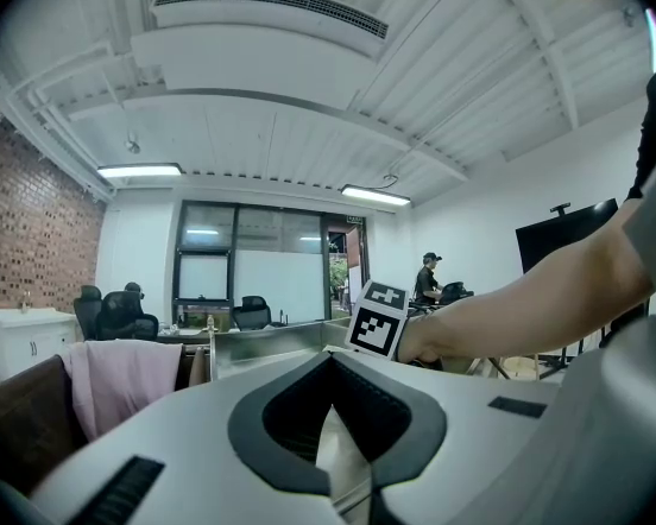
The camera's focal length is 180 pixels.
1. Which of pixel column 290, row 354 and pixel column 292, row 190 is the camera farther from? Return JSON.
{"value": "pixel column 292, row 190"}
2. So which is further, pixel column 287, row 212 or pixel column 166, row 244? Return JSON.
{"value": "pixel column 287, row 212"}
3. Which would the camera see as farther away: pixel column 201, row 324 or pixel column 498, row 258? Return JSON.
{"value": "pixel column 201, row 324"}
